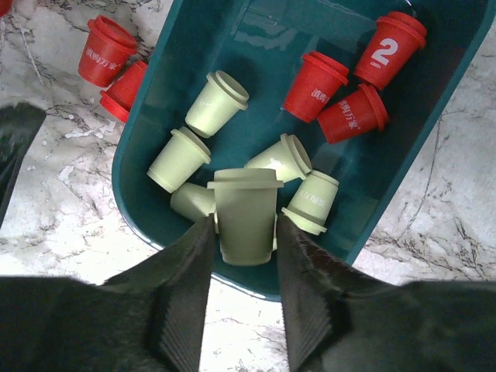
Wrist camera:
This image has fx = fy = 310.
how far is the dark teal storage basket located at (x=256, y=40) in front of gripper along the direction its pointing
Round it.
15 centimeters in the pointing direction.

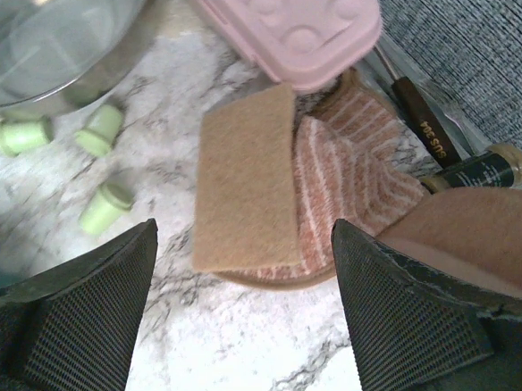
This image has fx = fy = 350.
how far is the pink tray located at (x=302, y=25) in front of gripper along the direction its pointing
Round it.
21 centimeters in the pointing direction.

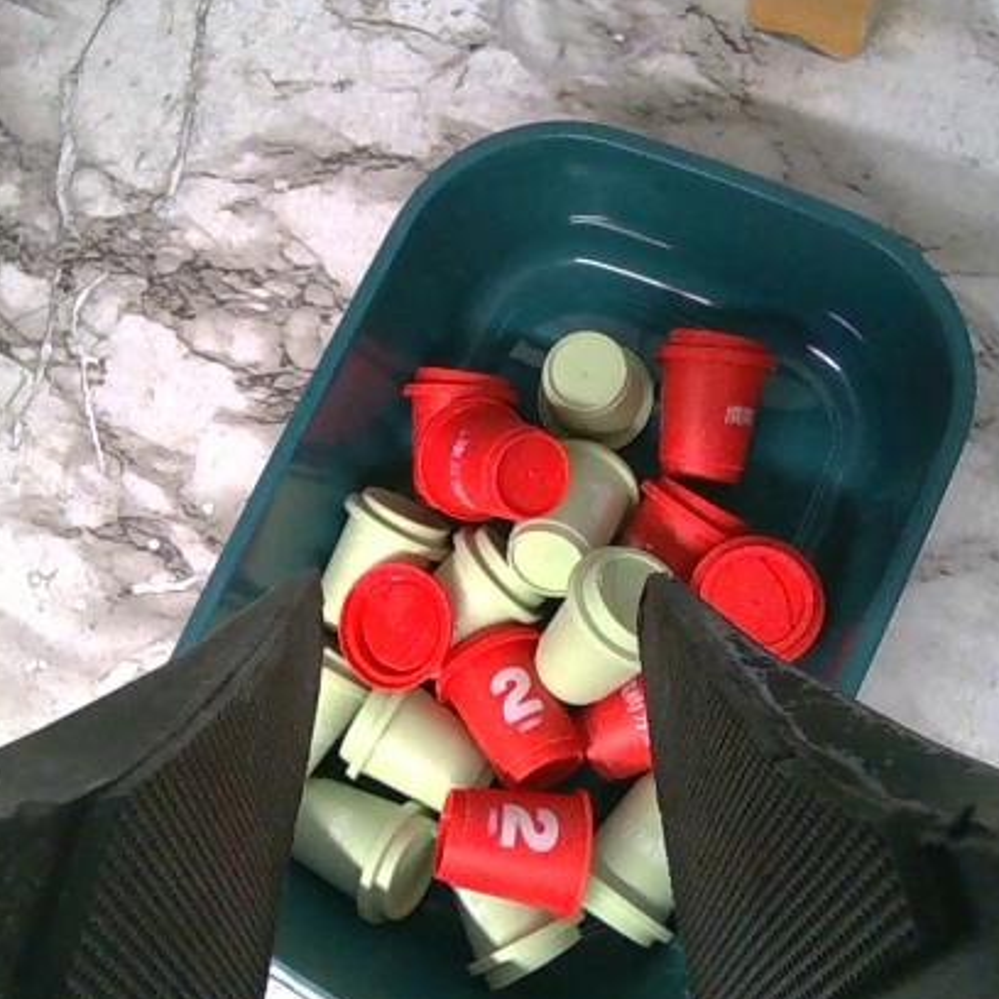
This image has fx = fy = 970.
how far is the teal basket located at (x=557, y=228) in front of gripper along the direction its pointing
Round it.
19 centimeters in the pointing direction.

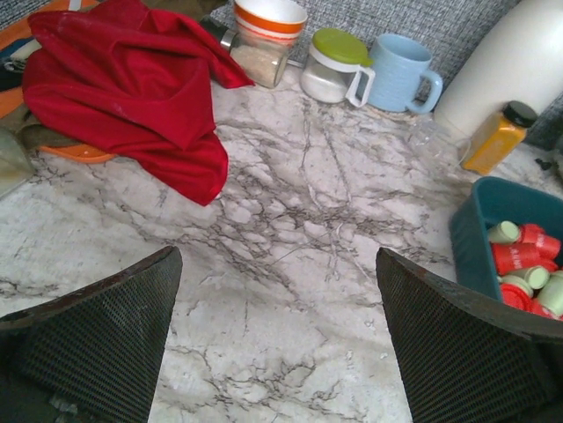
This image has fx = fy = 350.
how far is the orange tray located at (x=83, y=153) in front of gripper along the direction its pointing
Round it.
20 centimeters in the pointing direction.

